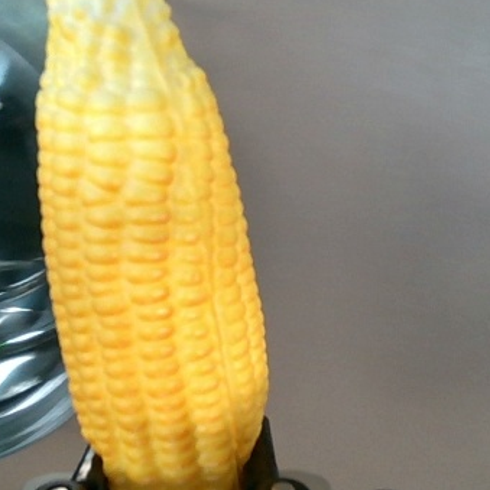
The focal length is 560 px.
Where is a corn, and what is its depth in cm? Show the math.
Pixel: (155, 299)
Edges: (46, 258), (245, 222)
Span in pixels = sqrt((245 - 46)^2 + (258 - 222)^2) = 202 px
True span: about 4.2 cm
Distance from the camera = focal length * true span / span in pixels = 560 * 4.2 / 202 = 11.6 cm
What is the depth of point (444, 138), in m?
0.343
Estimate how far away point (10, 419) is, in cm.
31.2
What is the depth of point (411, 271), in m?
0.370
